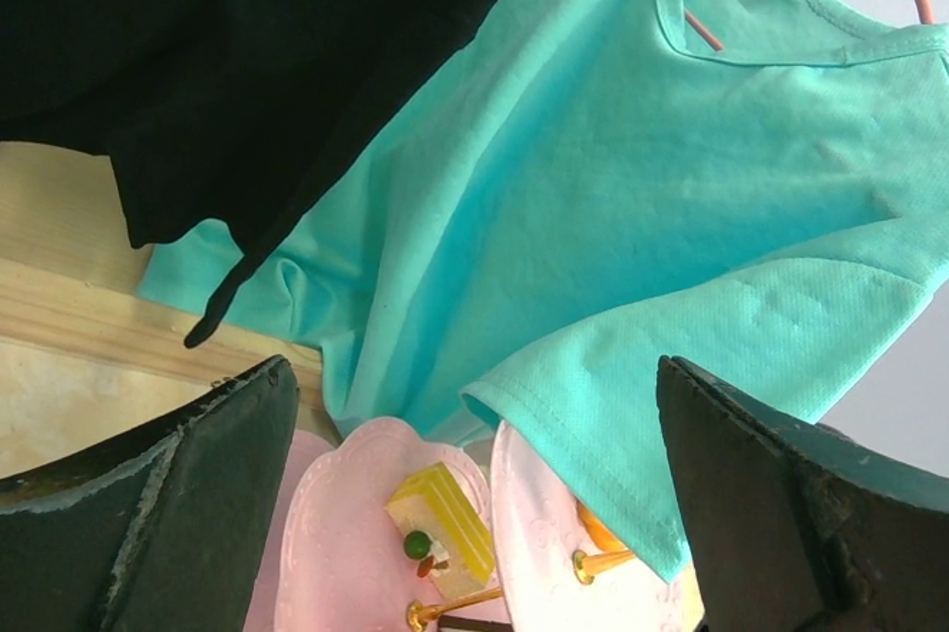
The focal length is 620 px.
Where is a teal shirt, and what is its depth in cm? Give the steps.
Pixel: (631, 198)
Edge pixels: (461, 440), (839, 1)
Apparent size = sqrt((839 - 461)**2 + (440 - 1)**2) = 579 px
Physical size ~ 30.8 cm
Distance from the camera = focal length * physical size / apparent size = 620 * 30.8 / 579 = 33.0 cm
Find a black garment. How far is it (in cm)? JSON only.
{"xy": [217, 62], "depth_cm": 27.1}
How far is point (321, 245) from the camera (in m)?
0.483
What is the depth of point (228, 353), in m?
0.388
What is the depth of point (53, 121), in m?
0.306
